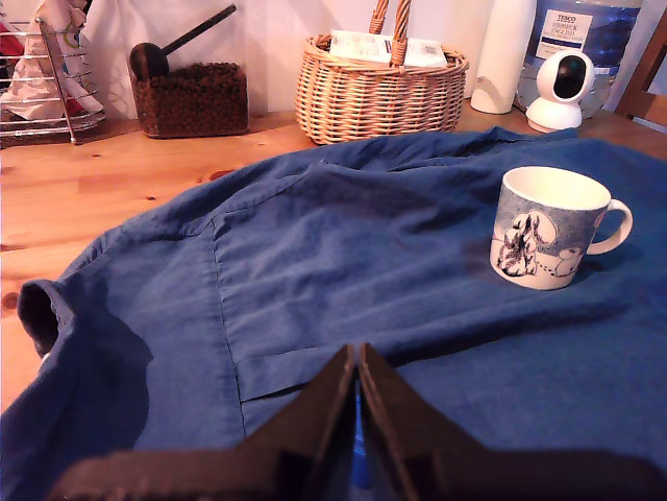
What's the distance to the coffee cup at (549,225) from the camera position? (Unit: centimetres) From the viewpoint of this photo, the coffee cup at (549,225) is 36.4 cm away.
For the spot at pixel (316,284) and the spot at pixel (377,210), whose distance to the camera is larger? Checking the spot at pixel (316,284) against the spot at pixel (377,210), the farther from the camera turns out to be the spot at pixel (377,210).
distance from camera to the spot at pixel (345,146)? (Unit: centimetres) Looking through the camera, the spot at pixel (345,146) is about 53.6 cm away.
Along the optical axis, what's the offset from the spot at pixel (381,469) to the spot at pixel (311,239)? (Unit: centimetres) From the camera, the spot at pixel (311,239) is more distant than the spot at pixel (381,469) by 33.7 cm.
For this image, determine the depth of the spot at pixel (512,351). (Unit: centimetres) From where the picture was taken, the spot at pixel (512,351) is about 32.8 cm away.
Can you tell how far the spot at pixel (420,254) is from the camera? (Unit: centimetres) The camera is separated from the spot at pixel (420,254) by 42.6 cm.
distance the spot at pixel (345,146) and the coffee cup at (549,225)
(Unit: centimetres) Taking depth into account, the spot at pixel (345,146) and the coffee cup at (549,225) are 25.2 cm apart.
